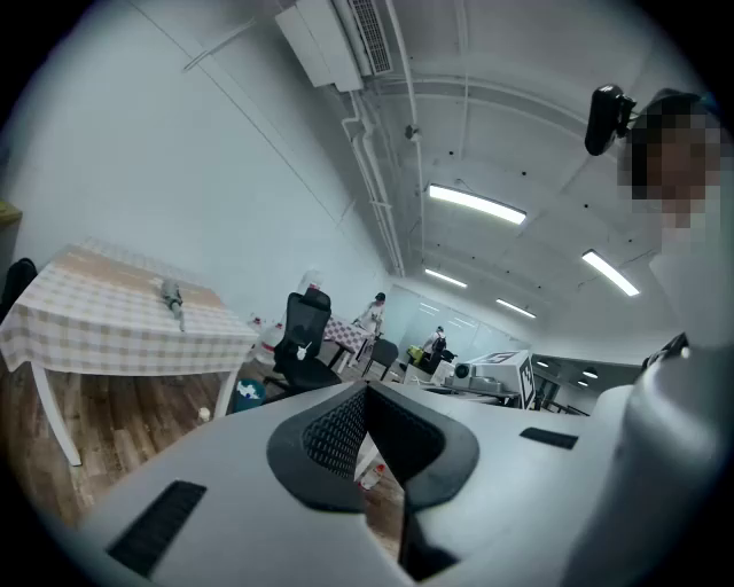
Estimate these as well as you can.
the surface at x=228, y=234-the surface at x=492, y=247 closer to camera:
the surface at x=228, y=234
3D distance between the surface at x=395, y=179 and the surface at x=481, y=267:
3.60 m
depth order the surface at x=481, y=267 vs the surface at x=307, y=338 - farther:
the surface at x=481, y=267
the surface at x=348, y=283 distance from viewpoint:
3.69 m
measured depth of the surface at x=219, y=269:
1.35 m
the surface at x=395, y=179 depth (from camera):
2.38 m
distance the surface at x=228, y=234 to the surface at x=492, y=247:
4.86 m
